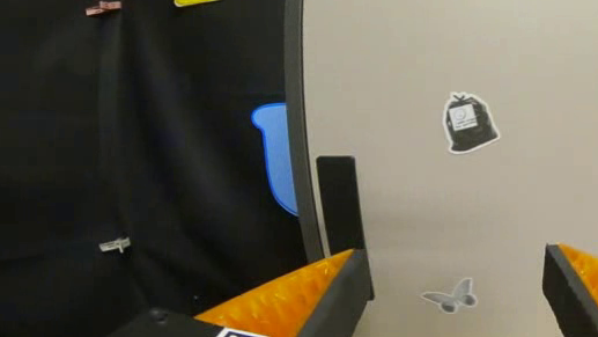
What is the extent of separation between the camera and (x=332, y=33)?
0.286 meters

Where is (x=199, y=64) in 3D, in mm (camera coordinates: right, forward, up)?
(-261, 892, 269)

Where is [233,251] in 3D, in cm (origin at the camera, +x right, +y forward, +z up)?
(-18.4, 96.1, -24.5)

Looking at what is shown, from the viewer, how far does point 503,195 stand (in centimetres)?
25.9

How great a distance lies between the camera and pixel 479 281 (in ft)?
0.936

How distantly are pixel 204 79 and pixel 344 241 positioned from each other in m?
0.708

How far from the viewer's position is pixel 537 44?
0.730ft

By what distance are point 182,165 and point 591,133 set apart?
886 mm

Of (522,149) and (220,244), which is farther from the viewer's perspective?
(220,244)

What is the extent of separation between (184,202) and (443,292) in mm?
781

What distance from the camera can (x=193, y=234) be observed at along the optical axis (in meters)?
0.980

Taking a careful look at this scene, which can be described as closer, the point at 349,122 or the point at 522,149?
the point at 522,149

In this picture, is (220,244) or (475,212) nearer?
(475,212)

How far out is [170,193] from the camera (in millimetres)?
970

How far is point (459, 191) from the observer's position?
27.2 cm

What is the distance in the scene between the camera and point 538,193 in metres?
0.248

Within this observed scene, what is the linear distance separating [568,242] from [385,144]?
0.584ft

